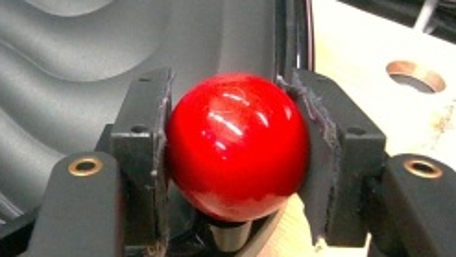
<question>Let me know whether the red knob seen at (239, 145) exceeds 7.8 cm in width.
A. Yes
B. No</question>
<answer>B. No</answer>
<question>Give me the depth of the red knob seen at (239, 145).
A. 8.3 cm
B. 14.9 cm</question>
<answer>A. 8.3 cm</answer>
